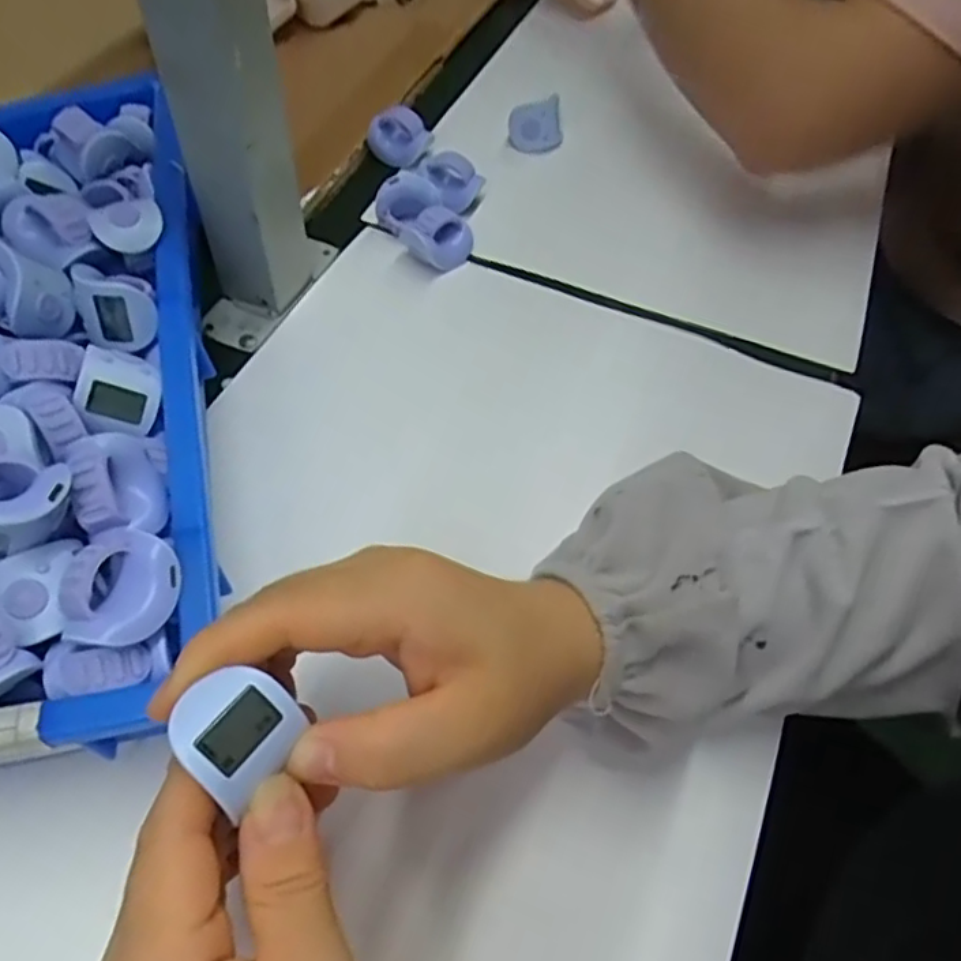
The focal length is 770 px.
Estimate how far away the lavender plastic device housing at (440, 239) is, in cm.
45.8
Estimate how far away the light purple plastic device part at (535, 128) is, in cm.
53.7
